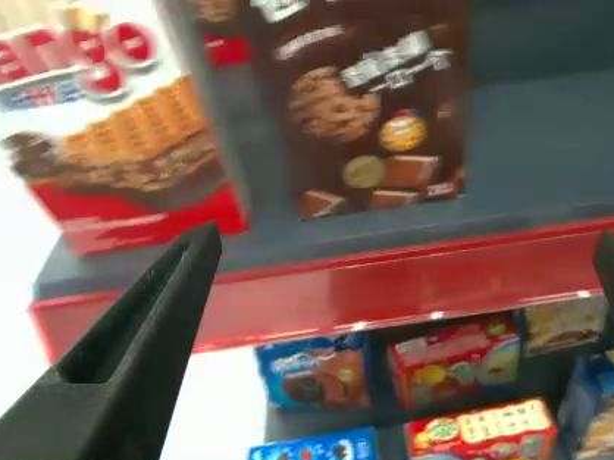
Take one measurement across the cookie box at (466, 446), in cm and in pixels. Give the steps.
Physical size ≈ 15.3 cm
Endpoints: (411, 457), (555, 429)
Apparent size = √((555 - 411)² + (457 - 429)²) = 147 px
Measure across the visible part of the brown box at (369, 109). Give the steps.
Physical size ≈ 8.4 cm
Endpoints: (275, 109), (463, 109)
Apparent size = 463 - 275 = 188 px
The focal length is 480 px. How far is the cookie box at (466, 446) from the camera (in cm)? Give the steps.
Depth = focal length · physical size / apparent size = 480 · 15.3 / 147 = 50.0 cm
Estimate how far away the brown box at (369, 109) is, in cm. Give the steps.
Depth = focal length · physical size / apparent size = 480 · 8.4 / 188 = 21.4 cm
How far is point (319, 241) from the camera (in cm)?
24.6
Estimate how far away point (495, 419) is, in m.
0.505
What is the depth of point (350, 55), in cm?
19.5
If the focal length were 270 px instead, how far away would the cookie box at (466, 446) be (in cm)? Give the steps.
Depth = focal length · physical size / apparent size = 270 · 15.3 / 147 = 28.1 cm
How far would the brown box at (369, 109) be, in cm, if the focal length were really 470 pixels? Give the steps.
Depth = focal length · physical size / apparent size = 470 · 8.4 / 188 = 21.0 cm
